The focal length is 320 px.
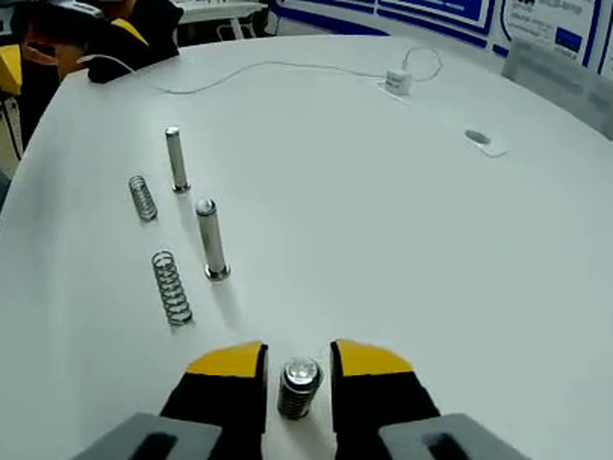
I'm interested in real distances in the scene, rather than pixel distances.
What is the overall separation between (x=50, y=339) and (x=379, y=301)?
21.8 cm

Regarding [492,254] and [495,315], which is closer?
[495,315]

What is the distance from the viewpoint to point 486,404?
146mm

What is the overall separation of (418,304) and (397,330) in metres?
0.026

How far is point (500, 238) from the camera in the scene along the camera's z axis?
0.818 ft

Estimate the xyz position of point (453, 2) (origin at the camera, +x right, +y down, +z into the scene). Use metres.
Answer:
(1.114, -1.645, 1.733)

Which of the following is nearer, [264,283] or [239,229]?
[264,283]

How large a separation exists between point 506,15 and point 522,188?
2.052m

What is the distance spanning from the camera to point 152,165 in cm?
29.2

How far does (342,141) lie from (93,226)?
10.76 inches

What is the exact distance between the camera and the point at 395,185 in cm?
29.5

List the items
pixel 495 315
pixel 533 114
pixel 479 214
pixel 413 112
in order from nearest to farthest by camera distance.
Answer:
pixel 495 315, pixel 479 214, pixel 413 112, pixel 533 114

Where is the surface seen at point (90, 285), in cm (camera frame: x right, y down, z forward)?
(-15.0, 4.3, 18.5)

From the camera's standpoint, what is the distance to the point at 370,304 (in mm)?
199

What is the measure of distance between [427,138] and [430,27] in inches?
93.16

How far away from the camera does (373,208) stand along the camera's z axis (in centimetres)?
26.9

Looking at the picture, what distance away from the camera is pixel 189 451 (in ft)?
0.159

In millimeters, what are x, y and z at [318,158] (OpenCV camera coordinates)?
(13, -73, 321)

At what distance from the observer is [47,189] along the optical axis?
0.823 feet

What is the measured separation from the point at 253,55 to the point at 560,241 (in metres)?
0.676

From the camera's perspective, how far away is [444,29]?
193.5 centimetres

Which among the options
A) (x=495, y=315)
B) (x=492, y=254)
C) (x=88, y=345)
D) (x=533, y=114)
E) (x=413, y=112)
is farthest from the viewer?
(x=533, y=114)

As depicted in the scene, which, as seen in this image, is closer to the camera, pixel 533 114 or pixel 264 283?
pixel 264 283
